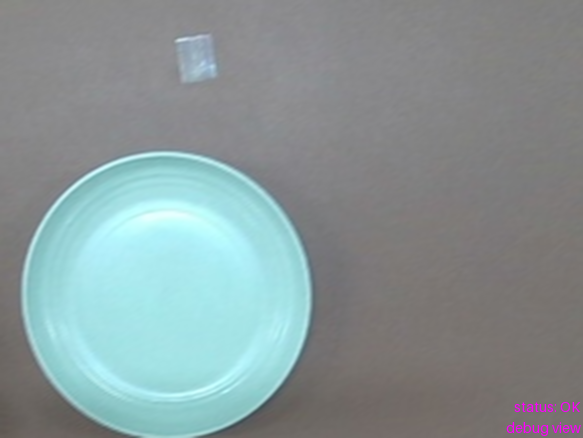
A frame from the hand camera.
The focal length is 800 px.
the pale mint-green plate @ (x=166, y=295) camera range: 55.4 cm.
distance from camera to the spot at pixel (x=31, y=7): 55.1 cm.
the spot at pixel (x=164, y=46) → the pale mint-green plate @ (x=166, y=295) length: 17.2 cm.
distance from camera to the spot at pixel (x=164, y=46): 56.0 cm.
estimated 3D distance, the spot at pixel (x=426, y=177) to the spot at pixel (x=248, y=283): 14.4 cm.
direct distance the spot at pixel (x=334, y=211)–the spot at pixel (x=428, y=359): 12.6 cm.
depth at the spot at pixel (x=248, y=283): 55.8 cm.
